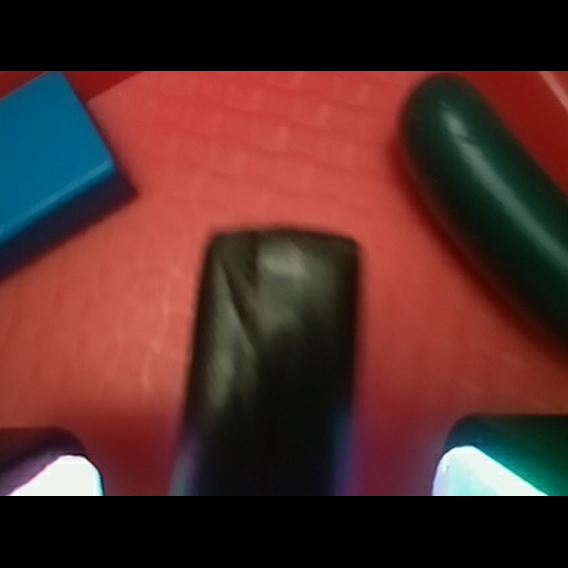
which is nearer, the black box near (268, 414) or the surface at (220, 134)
the black box near (268, 414)
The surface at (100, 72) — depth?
10.3 cm
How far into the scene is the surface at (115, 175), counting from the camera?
9.0 cm
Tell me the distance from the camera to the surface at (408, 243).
10.5 cm
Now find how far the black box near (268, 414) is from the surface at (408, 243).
6.4 cm
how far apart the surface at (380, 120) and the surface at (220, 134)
3.9 cm
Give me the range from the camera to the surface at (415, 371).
10.0 cm
